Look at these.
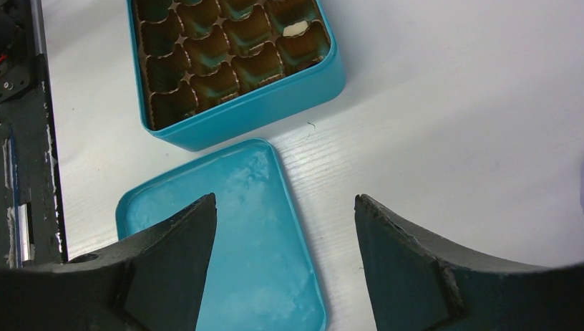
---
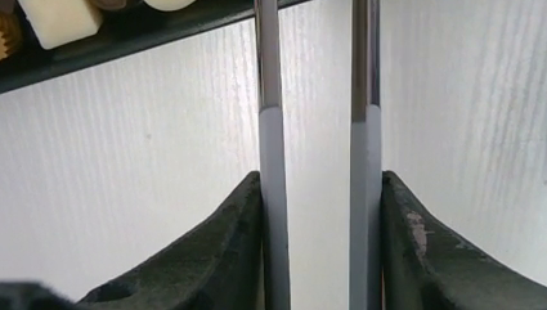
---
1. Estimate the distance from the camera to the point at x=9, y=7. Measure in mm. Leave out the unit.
245
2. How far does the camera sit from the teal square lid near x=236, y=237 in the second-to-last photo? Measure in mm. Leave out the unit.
284
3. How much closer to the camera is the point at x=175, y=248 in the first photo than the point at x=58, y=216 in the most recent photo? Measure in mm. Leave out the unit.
228
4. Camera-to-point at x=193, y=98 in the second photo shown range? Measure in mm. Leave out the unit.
275
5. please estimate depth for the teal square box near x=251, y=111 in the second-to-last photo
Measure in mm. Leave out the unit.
269
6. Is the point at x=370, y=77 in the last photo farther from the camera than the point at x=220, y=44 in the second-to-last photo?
no
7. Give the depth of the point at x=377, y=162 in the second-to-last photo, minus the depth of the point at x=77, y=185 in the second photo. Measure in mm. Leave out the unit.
-44
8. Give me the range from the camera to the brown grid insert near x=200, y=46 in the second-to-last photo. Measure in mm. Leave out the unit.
298
